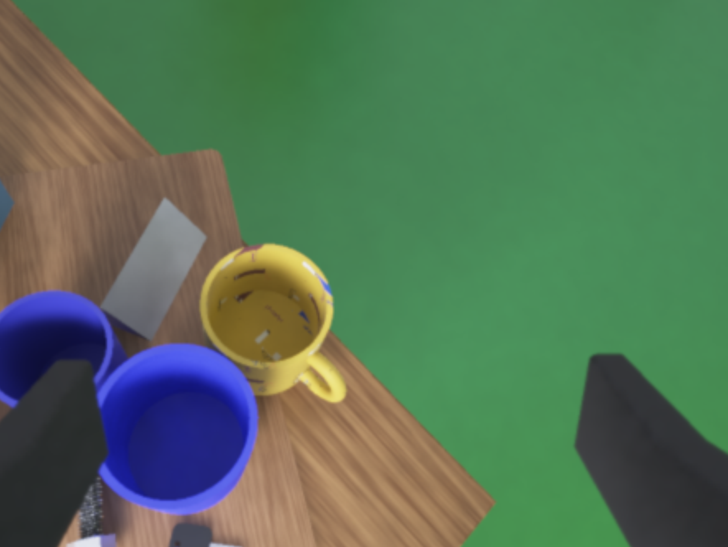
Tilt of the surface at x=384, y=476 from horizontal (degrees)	0
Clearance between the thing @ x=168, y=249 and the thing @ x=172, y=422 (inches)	1.6
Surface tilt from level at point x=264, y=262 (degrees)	90
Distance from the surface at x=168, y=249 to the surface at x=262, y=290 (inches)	3.0
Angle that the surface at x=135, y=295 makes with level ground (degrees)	50
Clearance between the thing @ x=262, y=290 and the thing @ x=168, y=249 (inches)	1.3
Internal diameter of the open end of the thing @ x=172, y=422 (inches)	3.1
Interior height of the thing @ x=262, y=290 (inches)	3.0
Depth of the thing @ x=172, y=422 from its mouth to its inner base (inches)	4.1
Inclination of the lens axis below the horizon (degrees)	64
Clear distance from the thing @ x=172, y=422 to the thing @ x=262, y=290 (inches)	0.3
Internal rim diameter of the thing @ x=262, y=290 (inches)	3.1
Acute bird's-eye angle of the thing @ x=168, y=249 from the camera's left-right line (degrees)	71
